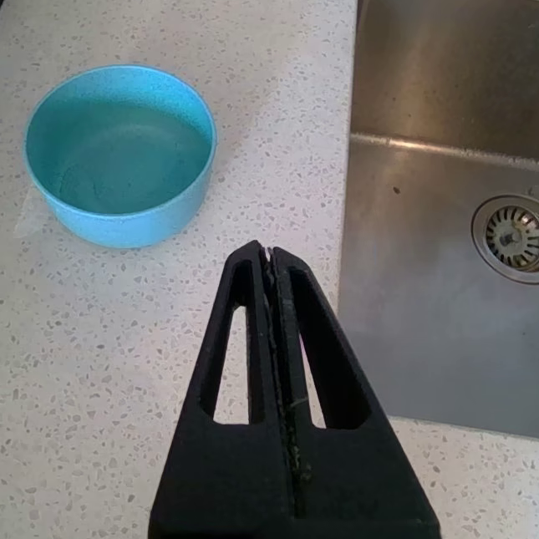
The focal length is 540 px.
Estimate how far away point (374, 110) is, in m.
0.497
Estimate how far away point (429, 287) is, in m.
0.456
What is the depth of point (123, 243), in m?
0.314
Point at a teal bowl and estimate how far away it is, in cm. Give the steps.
Pixel: (123, 135)
Opposite edges: (98, 243), (136, 65)
Span in pixels = √((136 - 98)² + (243 - 65)²) = 182 px
Actual span ≈ 11.1 cm
Distance from the camera = focal length × actual span / span in pixels = 540 × 11.1 / 182 = 32.9 cm
